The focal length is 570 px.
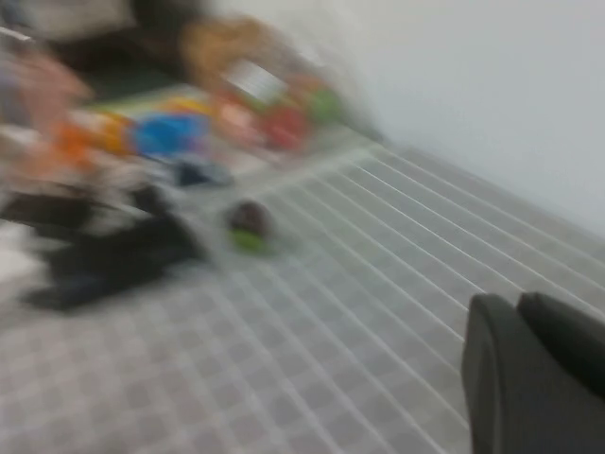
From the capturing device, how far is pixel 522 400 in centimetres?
7.4

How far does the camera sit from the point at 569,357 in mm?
88

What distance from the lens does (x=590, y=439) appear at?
6.4 cm

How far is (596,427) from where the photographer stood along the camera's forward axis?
6.7 centimetres

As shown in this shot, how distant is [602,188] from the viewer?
62.2 cm

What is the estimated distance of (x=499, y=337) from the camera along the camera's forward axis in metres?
0.09

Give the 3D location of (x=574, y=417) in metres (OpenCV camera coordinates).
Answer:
(0.034, 0.022, 0.070)

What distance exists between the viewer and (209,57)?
3.289 ft

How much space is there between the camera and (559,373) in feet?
0.27

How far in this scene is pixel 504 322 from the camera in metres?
0.10
